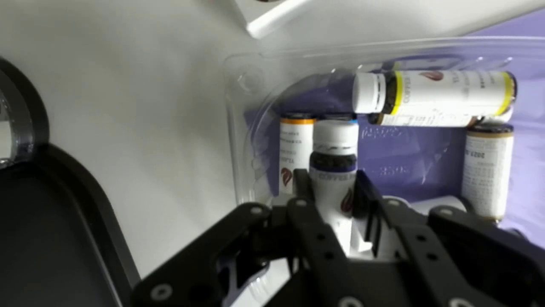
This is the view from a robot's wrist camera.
- Is point x=21, y=201 more than 10 centimetres from where the picture was taken?
- Yes
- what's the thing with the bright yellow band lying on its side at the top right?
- a small bottle with a white cap
- What depth does the camera see the container @ x=249, y=81 at? Give it in centimeters.
- 21.4 centimetres
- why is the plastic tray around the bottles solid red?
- it isn't red, the tray is clear plastic.
- Depth to point x=455, y=148, please. Give it in centimeters.
- 20.6 centimetres
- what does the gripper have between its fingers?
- it seems to be gripping a small dark bottle with a white cap and a white label.
